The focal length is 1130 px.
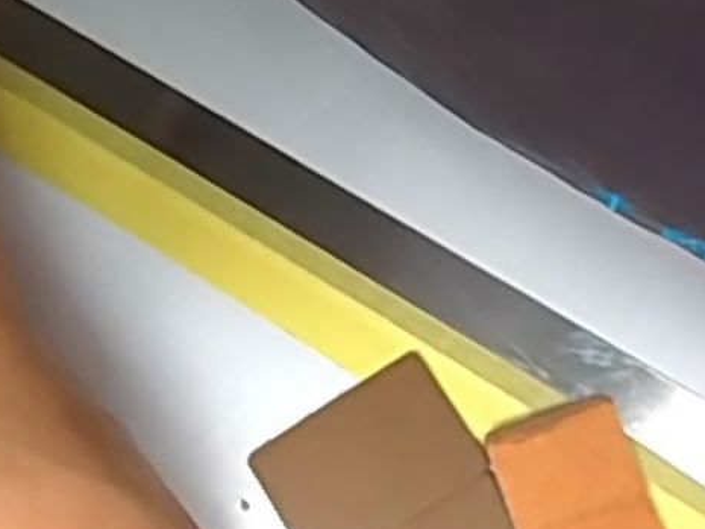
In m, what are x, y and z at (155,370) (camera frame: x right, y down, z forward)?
(-0.054, 0.029, 0.313)

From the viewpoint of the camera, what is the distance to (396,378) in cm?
30.2

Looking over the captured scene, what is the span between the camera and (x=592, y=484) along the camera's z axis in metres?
0.292

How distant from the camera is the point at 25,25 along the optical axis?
33.0cm

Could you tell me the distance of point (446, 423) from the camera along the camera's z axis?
0.299 m

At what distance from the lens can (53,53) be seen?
12.86 inches

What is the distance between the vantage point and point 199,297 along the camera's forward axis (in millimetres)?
320

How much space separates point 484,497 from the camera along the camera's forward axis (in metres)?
0.294

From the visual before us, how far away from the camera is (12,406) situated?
0.241 meters

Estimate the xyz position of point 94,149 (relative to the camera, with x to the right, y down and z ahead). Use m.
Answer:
(-0.072, -0.032, 0.312)

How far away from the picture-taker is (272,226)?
31.4 cm
